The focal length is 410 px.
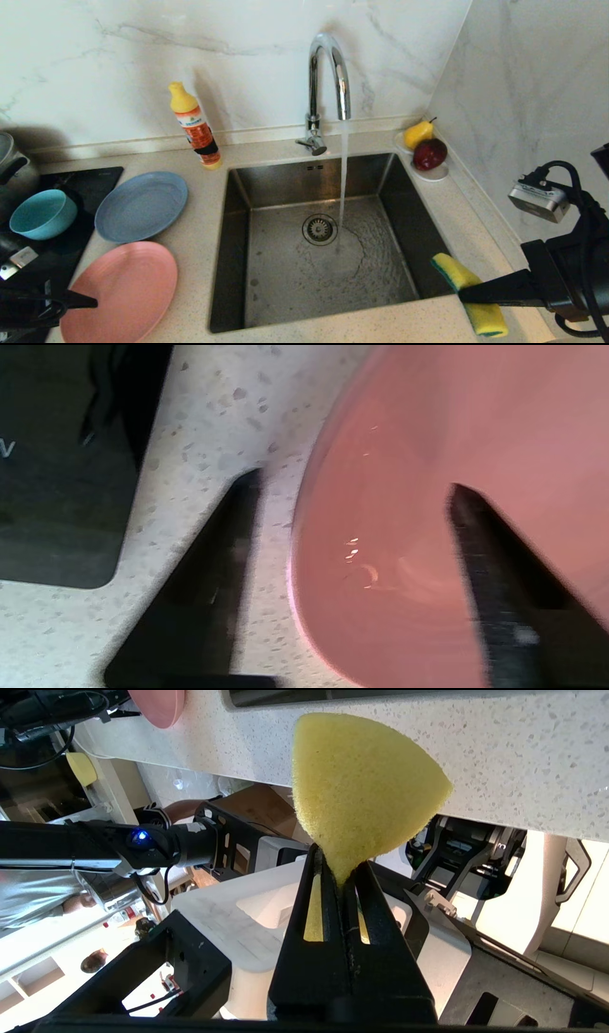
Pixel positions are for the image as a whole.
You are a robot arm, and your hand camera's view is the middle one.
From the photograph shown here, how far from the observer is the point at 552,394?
128 mm

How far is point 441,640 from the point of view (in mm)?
173

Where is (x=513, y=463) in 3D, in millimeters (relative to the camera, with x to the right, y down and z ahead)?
(73, -19, 140)

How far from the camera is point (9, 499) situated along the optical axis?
10.8 centimetres

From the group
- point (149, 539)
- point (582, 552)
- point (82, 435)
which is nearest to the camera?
point (82, 435)

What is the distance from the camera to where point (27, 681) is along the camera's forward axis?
156 mm

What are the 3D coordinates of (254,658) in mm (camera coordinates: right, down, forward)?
(-21, 61, 182)

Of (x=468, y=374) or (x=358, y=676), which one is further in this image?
(x=358, y=676)

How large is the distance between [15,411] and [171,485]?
1.62 inches

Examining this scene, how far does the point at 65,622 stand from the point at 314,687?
4.64 inches

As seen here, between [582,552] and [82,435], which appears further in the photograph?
[582,552]

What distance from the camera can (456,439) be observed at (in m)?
0.130

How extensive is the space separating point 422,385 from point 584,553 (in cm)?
12.4

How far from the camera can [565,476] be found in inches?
5.89

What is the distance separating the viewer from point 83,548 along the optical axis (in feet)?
0.400

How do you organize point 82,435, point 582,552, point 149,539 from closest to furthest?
1. point 82,435
2. point 149,539
3. point 582,552

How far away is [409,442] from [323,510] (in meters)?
0.034

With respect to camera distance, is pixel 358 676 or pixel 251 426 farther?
pixel 358 676

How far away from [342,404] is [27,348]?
0.249 feet

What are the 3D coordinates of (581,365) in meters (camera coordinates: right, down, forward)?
(0.088, -0.048, 0.125)

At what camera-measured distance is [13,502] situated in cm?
10.9

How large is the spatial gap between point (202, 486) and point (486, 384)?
0.091 m

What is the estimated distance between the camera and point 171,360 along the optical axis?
0.102 meters
